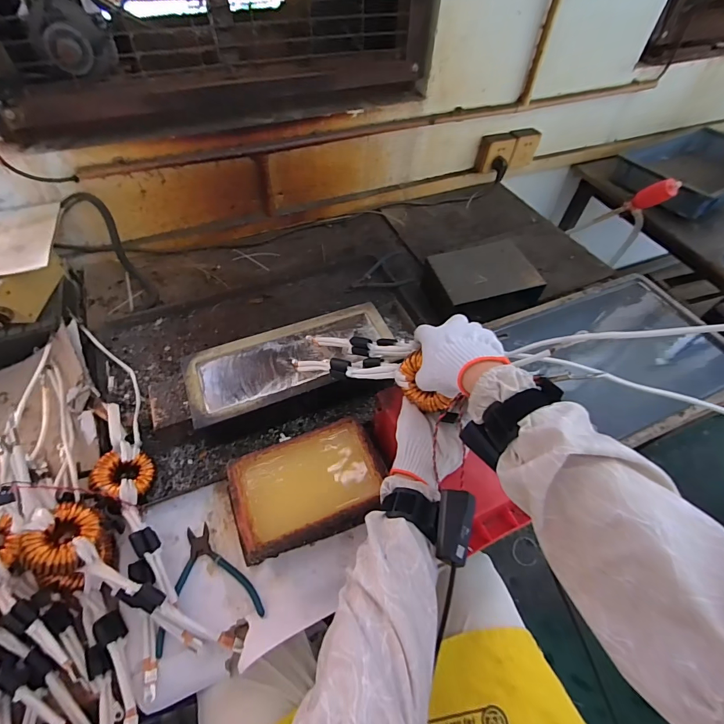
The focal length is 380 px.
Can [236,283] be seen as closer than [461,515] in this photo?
No

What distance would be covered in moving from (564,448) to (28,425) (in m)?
0.808

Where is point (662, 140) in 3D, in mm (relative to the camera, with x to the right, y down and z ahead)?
(1058, -780, 1360)

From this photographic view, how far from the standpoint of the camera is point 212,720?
465 mm

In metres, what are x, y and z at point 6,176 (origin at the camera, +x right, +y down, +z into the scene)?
(-0.661, -0.344, 0.711)

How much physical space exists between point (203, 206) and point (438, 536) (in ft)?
2.871

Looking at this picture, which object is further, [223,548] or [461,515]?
[223,548]

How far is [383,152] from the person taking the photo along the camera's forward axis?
98.5 cm

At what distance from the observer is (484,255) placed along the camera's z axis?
83.2 centimetres

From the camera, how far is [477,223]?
1.055 m

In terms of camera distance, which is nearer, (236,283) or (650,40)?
(236,283)

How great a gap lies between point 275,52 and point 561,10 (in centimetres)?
65.7

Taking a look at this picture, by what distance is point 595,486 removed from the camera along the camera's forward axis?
0.853ft

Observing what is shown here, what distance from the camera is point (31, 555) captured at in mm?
423

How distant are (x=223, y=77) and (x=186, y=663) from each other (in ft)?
3.146

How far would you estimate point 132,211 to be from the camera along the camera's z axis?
2.743 feet

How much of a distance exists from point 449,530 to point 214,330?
0.582m

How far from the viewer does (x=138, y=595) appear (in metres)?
0.441

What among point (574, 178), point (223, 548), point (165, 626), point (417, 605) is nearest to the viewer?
point (417, 605)

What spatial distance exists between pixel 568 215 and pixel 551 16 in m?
0.665

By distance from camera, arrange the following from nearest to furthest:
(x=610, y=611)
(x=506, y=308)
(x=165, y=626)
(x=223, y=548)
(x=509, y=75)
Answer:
(x=610, y=611) → (x=165, y=626) → (x=223, y=548) → (x=506, y=308) → (x=509, y=75)

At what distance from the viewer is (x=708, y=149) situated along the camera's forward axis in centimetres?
131.2

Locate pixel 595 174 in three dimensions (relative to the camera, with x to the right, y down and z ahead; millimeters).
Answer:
(774, -620, 1277)
